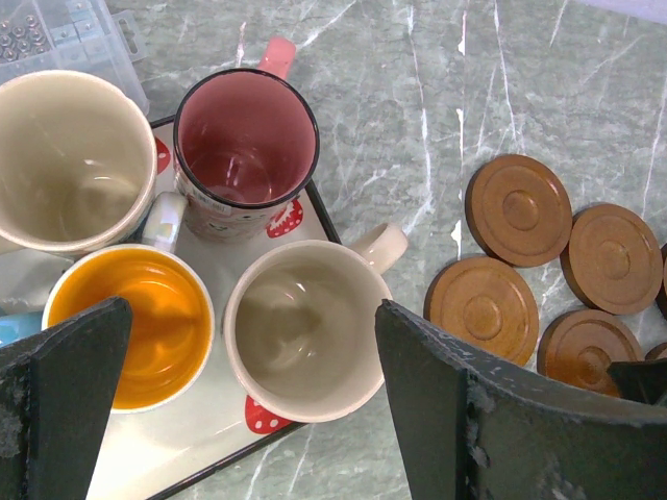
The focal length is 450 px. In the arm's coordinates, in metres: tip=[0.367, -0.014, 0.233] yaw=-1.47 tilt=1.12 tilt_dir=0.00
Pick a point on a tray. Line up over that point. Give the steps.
Tray: pixel (167, 447)
Going straight down, the gripper lands at: (224, 321)
Error right in the image ≈ -0.025 m
Error up in the image ≈ -0.086 m
Image right, in the arm's axes = (cos(yaw), sin(yaw)) = (cos(-1.47), sin(-1.47)) = (0.101, -0.995)
Image up, in the arm's axes = (-sin(yaw), cos(yaw)) = (0.995, 0.101)
Move = error right * image right + error up * image up = -0.025 * (0.101, -0.995) + (-0.086) * (0.995, 0.101) = (-0.088, 0.016) m
New position = tip + move = (0.367, -0.014) + (-0.088, 0.016) = (0.279, 0.002) m
Distance to move = sqrt((-0.088)^2 + 0.016^2) = 0.089 m
Lined up to begin with (within 0.02 m)? 0.089 >= 0.02, so no
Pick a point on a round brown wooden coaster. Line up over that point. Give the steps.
Round brown wooden coaster: pixel (612, 257)
Going straight down, the gripper lands at: (224, 321)
Error right in the image ≈ 0.394 m
Error up in the image ≈ 0.078 m
Image right, in the arm's axes = (cos(yaw), sin(yaw)) = (cos(-1.47), sin(-1.47)) = (0.101, -0.995)
Image up, in the arm's axes = (-sin(yaw), cos(yaw)) = (0.995, 0.101)
Move = error right * image right + error up * image up = 0.394 * (0.101, -0.995) + 0.078 * (0.995, 0.101) = (0.117, -0.384) m
New position = tip + move = (0.367, -0.014) + (0.117, -0.384) = (0.484, -0.398) m
Distance to move = sqrt(0.117^2 + (-0.384)^2) = 0.401 m
Lined up to begin with (within 0.02 m)? 0.401 >= 0.02, so no
